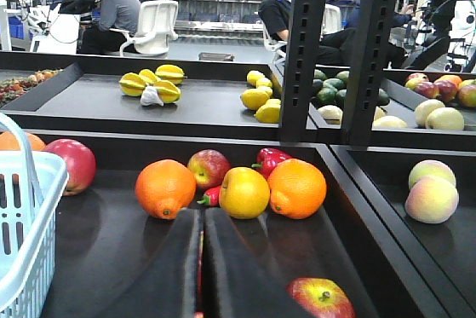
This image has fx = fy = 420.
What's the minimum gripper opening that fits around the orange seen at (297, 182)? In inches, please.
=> I'd say 3.7 inches.
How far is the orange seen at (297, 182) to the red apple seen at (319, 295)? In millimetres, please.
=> Close to 265 millimetres.
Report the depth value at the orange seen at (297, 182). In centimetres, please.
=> I'd say 67.1 centimetres.
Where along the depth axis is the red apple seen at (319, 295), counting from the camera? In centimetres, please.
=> 42.1 centimetres, roughly.
